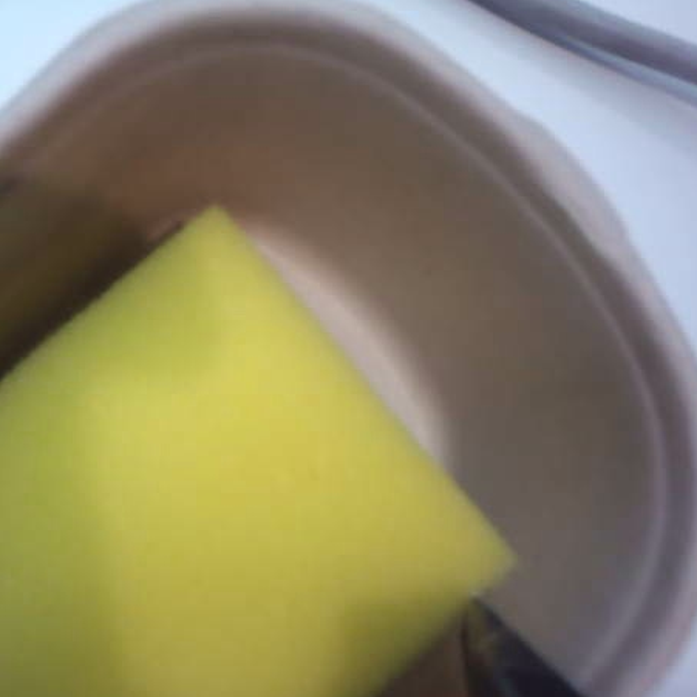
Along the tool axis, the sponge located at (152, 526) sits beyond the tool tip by 0.01 m.
